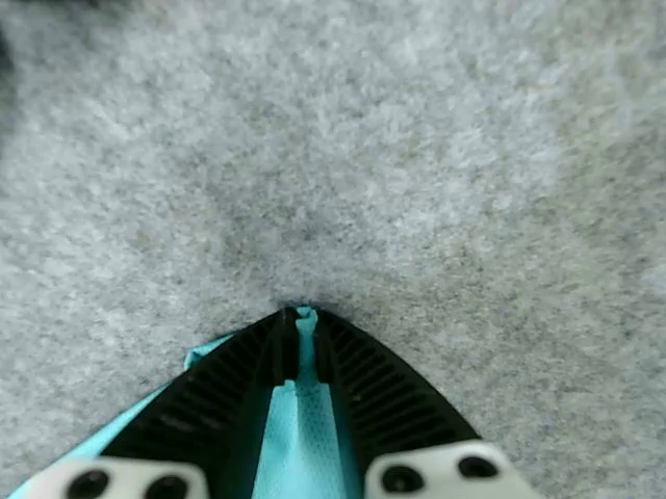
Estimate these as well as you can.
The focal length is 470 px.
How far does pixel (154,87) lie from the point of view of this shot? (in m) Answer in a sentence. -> Relative to the camera, pixel (154,87) sits at a depth of 0.102 metres.
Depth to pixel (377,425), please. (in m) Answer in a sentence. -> Pixel (377,425) appears at a camera distance of 0.086 metres.
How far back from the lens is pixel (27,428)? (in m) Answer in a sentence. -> Pixel (27,428) is at a depth of 0.166 metres.
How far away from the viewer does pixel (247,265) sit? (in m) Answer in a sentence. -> Along the camera's viewing axis, pixel (247,265) is 0.125 metres out.
